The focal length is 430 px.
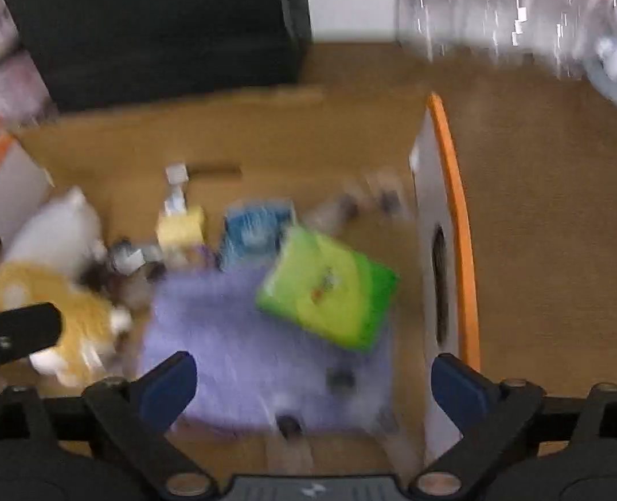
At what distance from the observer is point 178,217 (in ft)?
0.93

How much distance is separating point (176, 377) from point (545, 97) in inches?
15.05

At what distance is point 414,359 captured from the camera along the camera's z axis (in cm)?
22.9

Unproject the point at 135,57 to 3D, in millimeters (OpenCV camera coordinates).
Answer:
(-151, -168, 323)

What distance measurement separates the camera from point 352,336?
21.6cm

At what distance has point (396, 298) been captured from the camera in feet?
0.82

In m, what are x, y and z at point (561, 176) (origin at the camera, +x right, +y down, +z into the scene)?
(0.196, -0.058, 0.286)

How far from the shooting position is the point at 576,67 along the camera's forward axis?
0.35 metres

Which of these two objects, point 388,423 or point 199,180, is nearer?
point 388,423

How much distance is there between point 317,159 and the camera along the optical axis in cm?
29.5

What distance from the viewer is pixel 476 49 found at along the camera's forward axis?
37.4 cm

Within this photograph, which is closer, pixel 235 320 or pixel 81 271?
pixel 235 320

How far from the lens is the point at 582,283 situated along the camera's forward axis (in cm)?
24.1

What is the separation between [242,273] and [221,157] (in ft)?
0.32

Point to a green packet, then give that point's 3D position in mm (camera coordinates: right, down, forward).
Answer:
[325,291], at (9, 21, 223)

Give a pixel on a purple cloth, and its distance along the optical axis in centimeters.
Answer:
(223, 337), 23.0 centimeters

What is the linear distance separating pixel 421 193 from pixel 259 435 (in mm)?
178

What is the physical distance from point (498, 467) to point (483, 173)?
269 mm

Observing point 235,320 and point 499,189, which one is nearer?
point 235,320
